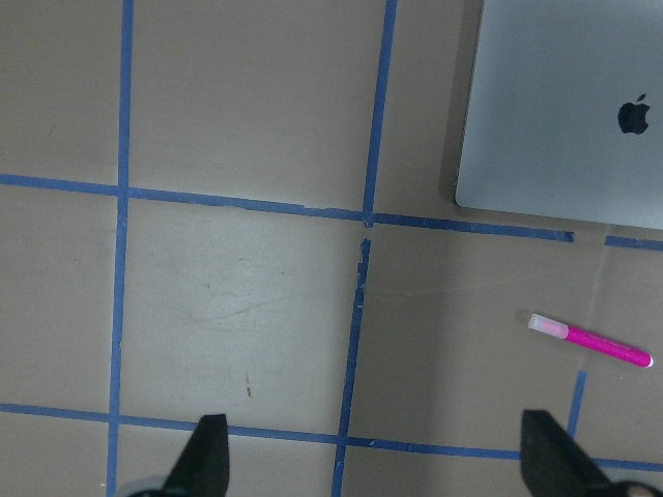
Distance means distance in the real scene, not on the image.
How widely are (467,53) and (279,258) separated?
0.263 m

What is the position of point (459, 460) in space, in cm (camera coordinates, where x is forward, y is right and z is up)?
(51.2, 13.2, -22.8)

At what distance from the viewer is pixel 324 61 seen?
44.4 cm

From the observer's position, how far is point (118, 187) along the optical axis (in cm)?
46.3

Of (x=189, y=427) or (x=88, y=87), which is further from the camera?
(x=189, y=427)

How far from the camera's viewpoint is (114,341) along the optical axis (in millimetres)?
489

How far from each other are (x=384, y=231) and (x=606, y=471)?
359mm

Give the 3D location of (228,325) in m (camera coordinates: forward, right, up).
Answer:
(0.487, -0.109, -0.079)

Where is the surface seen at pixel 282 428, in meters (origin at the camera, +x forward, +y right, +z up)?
(0.505, -0.057, -0.191)

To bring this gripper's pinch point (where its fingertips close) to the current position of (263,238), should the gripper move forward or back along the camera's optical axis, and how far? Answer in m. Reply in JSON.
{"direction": "forward", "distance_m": 0.311}

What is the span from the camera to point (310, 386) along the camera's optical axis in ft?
1.633

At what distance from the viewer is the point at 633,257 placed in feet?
1.559

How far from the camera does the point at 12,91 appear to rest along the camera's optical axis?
1.470 feet

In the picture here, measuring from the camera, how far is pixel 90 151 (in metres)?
0.458

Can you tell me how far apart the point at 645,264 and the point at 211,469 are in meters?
0.491

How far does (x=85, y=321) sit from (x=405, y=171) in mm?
355

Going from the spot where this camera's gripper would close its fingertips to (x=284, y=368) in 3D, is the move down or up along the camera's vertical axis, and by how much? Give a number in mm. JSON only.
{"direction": "down", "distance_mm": 66}

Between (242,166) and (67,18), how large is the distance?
0.207 m

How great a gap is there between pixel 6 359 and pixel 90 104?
0.910 ft

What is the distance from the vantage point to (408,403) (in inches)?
19.72

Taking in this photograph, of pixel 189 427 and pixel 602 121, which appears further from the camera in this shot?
pixel 189 427

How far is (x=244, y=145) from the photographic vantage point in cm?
45.7

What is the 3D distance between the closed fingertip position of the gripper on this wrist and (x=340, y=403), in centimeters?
35.6

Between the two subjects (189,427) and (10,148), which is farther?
(189,427)

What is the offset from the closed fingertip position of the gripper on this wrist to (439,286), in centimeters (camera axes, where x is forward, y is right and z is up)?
(32.0, 9.2, 2.0)
